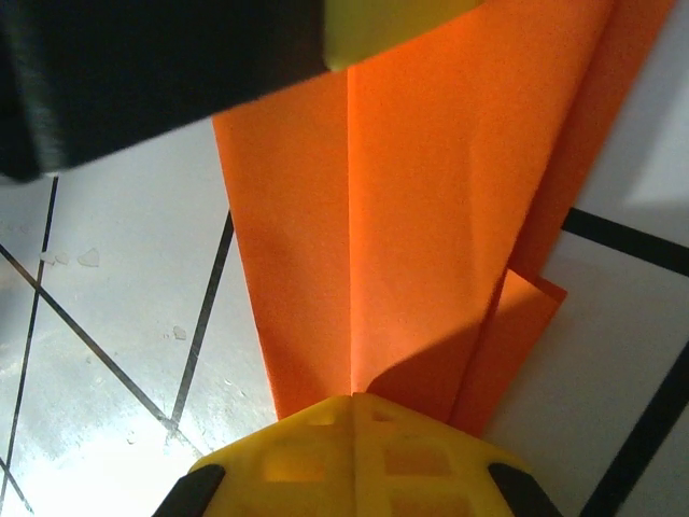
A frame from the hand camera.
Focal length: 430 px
Estimate the distance from the camera to the paper @ (431,215). I need it in cm. No need to be exact. Just the number.
Answer: 8
Please identify which of the surface at (101,195) and the surface at (438,238) is nearest the camera.
Answer: surface at (438,238)
At what distance from the camera does the surface at (478,55) appear (cm)? No need to be exact. Just the number.
Answer: 7
Checking: how far is the surface at (534,205) from my camera right now (cm)? No need to be exact. Just the number.
Answer: 7
Could you work out the distance between the surface at (438,238) and the surface at (478,55) (cm)? No need to be exact. Just the number.
Answer: 3
distance from camera to the surface at (627,115) (cm)? No need to be exact. Just the number.
Answer: 7
Where along the depth axis is the surface at (166,484), counting from the camera (cm)? No need to be exact. Just the number.
Answer: 14
Need depth of the surface at (615,295) from the camera. I need it in cm. No need to be exact. Just the number.
Answer: 7
